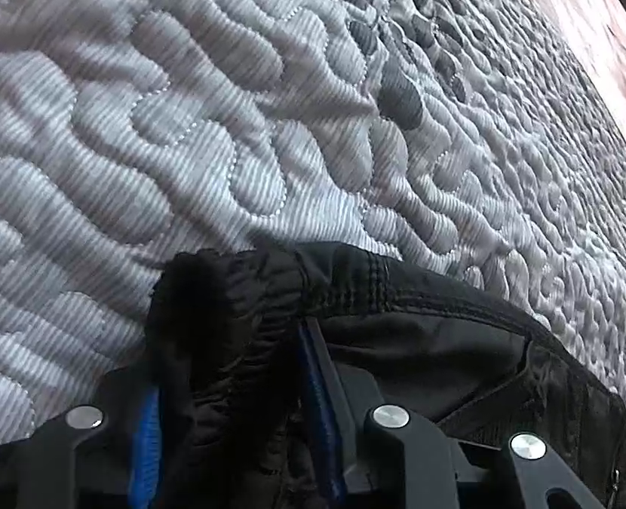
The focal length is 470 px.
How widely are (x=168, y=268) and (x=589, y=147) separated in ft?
1.231

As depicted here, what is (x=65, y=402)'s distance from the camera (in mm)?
95

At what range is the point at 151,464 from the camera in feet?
0.238

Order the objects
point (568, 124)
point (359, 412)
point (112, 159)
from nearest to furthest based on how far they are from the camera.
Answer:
point (359, 412)
point (112, 159)
point (568, 124)

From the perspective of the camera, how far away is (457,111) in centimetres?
20.8

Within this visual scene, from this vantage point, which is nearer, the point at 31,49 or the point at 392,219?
the point at 31,49

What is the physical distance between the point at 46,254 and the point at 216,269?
41 millimetres

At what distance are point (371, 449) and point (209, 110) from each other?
0.329ft

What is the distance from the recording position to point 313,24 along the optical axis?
159 millimetres

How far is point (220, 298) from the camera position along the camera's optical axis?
0.106 meters

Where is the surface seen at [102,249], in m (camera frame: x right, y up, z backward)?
(-0.051, 0.001, -0.105)

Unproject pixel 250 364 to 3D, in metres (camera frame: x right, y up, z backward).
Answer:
(-0.015, -0.027, -0.111)

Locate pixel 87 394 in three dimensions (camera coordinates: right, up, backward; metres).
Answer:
(-0.053, -0.035, -0.099)

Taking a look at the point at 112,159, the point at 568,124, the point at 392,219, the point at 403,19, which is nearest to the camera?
the point at 112,159

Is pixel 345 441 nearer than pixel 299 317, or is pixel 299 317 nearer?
pixel 345 441

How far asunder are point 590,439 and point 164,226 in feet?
0.803

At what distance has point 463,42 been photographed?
0.231 m

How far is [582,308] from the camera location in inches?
10.60

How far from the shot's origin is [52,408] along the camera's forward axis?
0.093 metres

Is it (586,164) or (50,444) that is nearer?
(50,444)

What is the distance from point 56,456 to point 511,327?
16.3 cm

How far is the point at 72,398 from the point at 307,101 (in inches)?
4.58

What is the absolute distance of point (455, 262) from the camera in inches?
7.36
